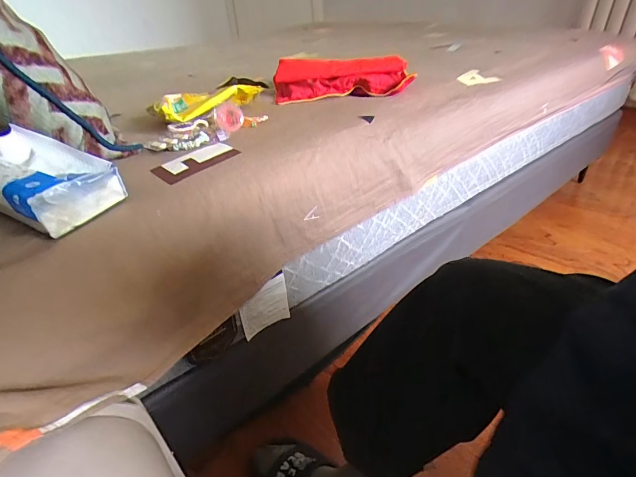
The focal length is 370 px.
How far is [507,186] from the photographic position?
94.7 centimetres

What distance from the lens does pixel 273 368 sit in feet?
2.035

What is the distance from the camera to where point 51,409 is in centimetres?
29.2

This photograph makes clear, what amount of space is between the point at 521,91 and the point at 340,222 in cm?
58.5

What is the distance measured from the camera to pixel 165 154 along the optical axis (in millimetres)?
506

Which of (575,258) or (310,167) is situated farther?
(575,258)

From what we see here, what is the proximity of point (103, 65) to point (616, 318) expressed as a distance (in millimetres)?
1336

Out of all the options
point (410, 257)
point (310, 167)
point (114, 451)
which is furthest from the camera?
point (410, 257)

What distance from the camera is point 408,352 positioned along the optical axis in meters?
0.455

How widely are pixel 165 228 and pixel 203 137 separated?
175 mm

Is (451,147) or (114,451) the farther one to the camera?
(451,147)

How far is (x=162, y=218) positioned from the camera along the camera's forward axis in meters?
0.409

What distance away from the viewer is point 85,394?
31.8cm

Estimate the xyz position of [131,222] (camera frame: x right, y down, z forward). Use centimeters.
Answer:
(-20.0, -1.8, 39.2)

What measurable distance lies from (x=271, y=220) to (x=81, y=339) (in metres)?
0.246

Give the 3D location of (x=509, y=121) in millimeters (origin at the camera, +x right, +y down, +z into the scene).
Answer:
(423, -258, 821)

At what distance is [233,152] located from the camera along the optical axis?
0.507 m

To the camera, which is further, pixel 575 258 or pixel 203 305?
pixel 575 258

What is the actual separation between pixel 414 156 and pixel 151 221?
44.6cm

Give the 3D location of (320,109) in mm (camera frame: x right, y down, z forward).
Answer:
(3, -231, 659)

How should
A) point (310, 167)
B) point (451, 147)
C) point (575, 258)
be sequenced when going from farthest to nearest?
1. point (575, 258)
2. point (451, 147)
3. point (310, 167)

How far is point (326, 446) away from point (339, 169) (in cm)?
52.6

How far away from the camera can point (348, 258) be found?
2.025 ft
